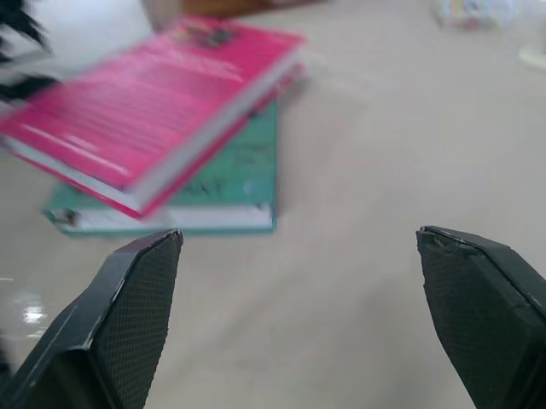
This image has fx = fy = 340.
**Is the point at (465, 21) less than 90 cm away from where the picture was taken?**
yes

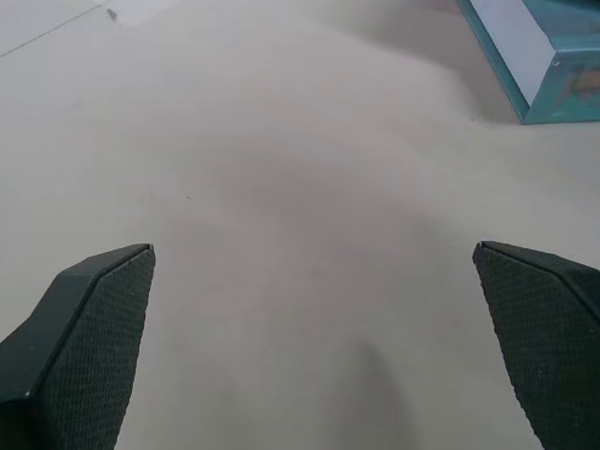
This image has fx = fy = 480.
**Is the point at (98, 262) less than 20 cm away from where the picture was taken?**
yes

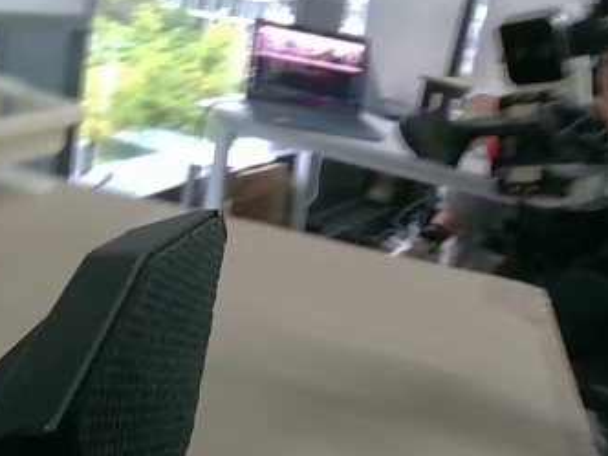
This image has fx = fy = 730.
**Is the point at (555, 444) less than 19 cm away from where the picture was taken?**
no

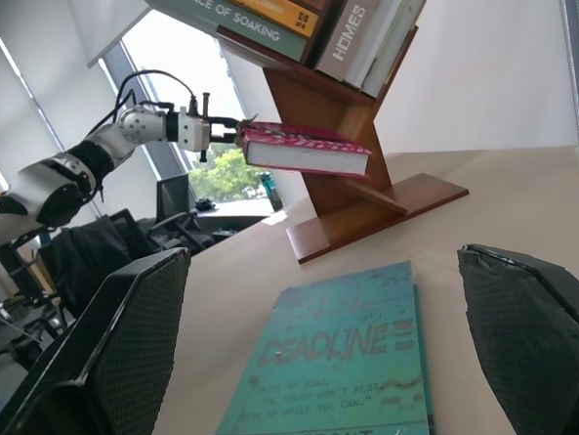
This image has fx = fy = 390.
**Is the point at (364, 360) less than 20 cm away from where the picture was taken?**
no

